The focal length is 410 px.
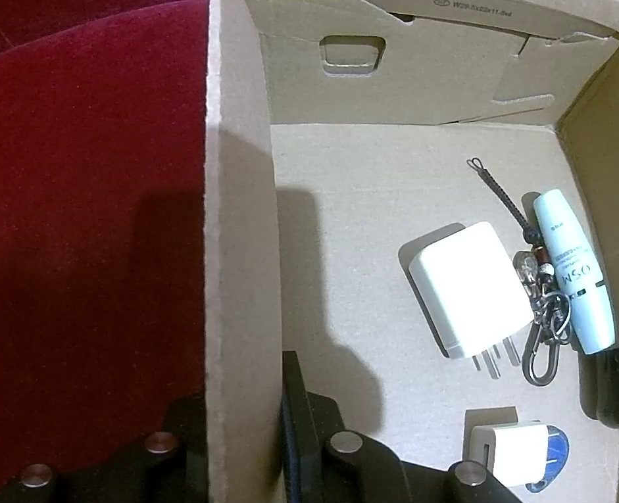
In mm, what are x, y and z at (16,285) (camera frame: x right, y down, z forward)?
(-159, 18, 179)

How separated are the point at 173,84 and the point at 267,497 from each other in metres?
0.24

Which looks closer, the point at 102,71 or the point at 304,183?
the point at 304,183

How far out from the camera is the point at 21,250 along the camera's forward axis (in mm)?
187

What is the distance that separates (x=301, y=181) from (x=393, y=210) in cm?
4.9

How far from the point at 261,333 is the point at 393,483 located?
0.146ft

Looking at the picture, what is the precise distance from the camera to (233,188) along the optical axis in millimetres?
85

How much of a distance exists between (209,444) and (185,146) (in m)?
0.19

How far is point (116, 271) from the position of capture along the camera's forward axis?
0.19m

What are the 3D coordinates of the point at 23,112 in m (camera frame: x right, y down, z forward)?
(-0.205, -0.105, 0.228)

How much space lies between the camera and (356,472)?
0.07 meters

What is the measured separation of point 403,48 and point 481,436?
0.592ft

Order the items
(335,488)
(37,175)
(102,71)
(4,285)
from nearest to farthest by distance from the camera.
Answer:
(335,488), (4,285), (37,175), (102,71)

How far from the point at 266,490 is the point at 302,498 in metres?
0.01

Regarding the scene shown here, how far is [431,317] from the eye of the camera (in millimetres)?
176

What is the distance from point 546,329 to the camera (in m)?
0.18

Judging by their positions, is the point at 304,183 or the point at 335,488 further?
the point at 304,183

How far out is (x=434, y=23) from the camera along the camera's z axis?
0.16 m

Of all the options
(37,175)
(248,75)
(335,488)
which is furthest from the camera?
(37,175)

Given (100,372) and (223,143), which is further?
(100,372)

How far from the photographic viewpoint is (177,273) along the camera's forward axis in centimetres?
18.7

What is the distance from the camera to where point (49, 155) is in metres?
0.21

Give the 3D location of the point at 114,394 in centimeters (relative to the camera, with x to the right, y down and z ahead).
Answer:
(-8.8, 6.7, 16.3)
